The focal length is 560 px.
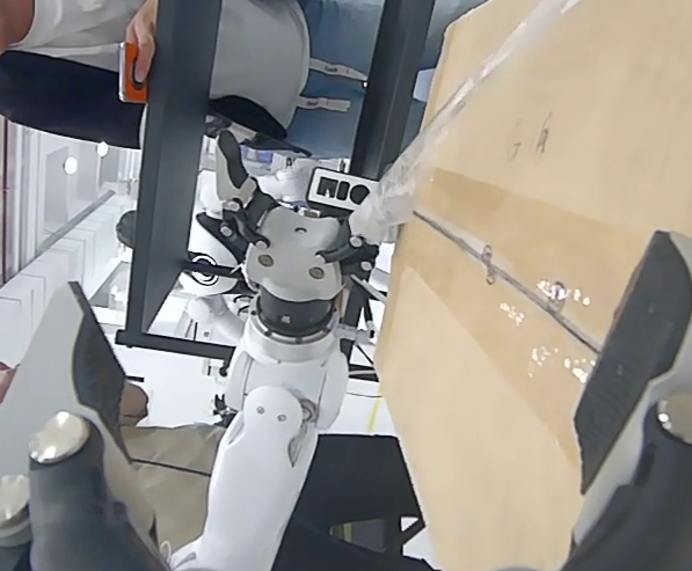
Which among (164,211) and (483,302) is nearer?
(483,302)

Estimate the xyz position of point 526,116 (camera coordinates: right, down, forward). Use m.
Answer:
(0.064, -0.058, 0.193)

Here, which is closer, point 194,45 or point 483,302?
point 483,302

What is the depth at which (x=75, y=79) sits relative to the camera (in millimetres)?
907

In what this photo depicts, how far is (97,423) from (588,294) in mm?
120

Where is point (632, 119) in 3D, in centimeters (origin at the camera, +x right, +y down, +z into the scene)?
(7.2, -4.0, 13.2)

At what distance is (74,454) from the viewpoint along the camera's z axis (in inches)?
3.13

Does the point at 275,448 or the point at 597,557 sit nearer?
the point at 597,557

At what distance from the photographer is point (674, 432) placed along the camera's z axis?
0.231ft

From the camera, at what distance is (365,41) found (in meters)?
1.05

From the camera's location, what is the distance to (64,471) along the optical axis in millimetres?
78

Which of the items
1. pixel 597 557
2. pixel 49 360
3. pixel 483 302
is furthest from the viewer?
pixel 483 302

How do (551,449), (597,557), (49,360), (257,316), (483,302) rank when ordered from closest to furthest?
1. (597,557)
2. (49,360)
3. (551,449)
4. (483,302)
5. (257,316)

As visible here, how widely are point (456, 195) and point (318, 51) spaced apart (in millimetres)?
904

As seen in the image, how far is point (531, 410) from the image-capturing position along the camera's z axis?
17.6 centimetres

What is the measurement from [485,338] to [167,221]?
0.79 m

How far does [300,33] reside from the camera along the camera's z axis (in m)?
1.02

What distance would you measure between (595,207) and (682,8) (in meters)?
0.05

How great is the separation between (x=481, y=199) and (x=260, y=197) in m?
0.22

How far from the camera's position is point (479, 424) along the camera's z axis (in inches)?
8.46

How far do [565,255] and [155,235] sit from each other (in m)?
0.78

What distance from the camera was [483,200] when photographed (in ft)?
0.74

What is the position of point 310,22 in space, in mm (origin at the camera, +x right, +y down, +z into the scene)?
(-77, -492, 1038)
